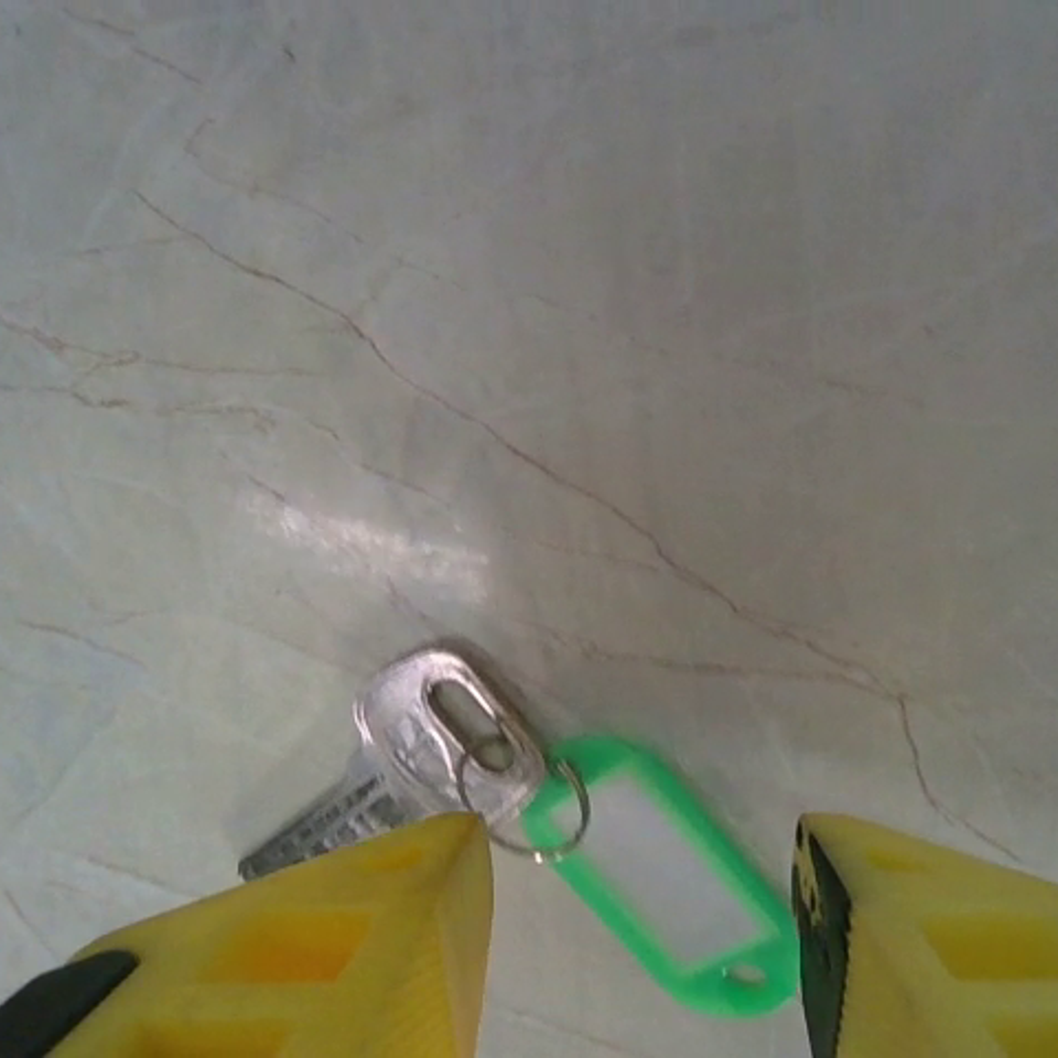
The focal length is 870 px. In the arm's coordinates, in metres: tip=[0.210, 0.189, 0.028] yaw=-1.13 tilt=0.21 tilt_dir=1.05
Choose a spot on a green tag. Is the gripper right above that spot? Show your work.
Green tag: at (660, 871)
Going straight down, the gripper lands at: (656, 769)
Error right in the picture ≈ 0.000 m
Error up in the picture ≈ -0.016 m
Picture right, in the arm's axes = (cos(yaw), sin(yaw)) = (cos(-1.13), sin(-1.13)) = (0.427, -0.904)
Picture up, in the arm's axes = (-sin(yaw), cos(yaw)) = (0.904, 0.427)
Move = error right × picture right + error up × picture up = 0.000 × (0.427, -0.904) + (-0.016) × (0.904, 0.427) = (-0.014, -0.007) m
Target = tip + move = (0.210, 0.189) + (-0.014, -0.007) = (0.196, 0.182) m
Length of the move = √((-0.014)² + (-0.007)²) = 0.016 m
Lined up (within 0.02 m)? 0.016 < 0.02, so yes
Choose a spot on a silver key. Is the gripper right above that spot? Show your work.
Silver key: at (428, 739)
Going straight down, the gripper lands at: (656, 769)
Error right in the picture ≈ -0.030 m
Error up in the picture ≈ 0.003 m
Picture right, in the arm's axes = (cos(yaw), sin(yaw)) = (cos(-1.13), sin(-1.13)) = (0.427, -0.904)
Picture up, in the arm's axes = (-sin(yaw), cos(yaw)) = (0.904, 0.427)
Move = error right × picture right + error up × picture up = -0.030 × (0.427, -0.904) + 0.003 × (0.904, 0.427) = (-0.010, 0.028) m
Target = tip + move = (0.210, 0.189) + (-0.010, 0.028) = (0.200, 0.217) m
Length of the move = √((-0.010)² + 0.028²) = 0.030 m
Lined up (within 0.02 m)? 0.030 ≥ 0.02, so no
